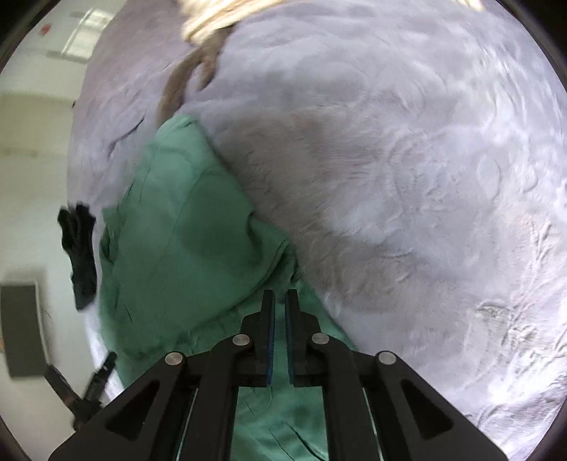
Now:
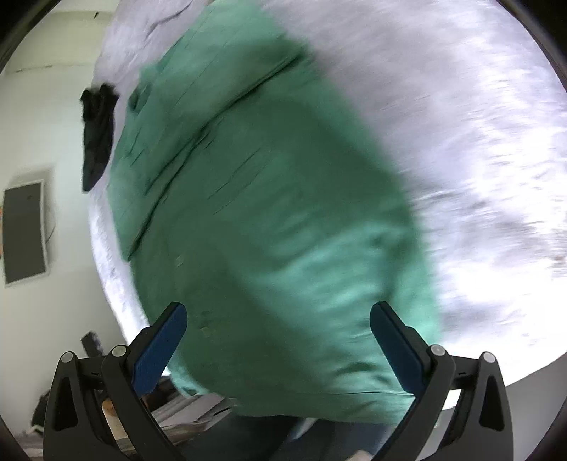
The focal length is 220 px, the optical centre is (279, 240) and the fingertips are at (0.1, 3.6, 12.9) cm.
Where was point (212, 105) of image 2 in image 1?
[185, 317]
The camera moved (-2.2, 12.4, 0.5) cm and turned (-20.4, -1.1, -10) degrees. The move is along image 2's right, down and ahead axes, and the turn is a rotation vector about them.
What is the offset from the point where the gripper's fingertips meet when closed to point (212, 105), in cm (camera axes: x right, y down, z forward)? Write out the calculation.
Match in image 1: (185, 317)
Lens distortion: too large to triangulate
Estimated depth ≈ 19.2 cm
Right of the camera ≈ -7.0 cm
Down from the camera ≈ -14.2 cm
From the fingertips = (right, down, depth) - fingertips = (-7.0, -14.2, 19.2) - (0.1, 3.6, 12.9) = (-7.1, -17.8, 6.3) cm
Would the fingertips close on that exact spot? no
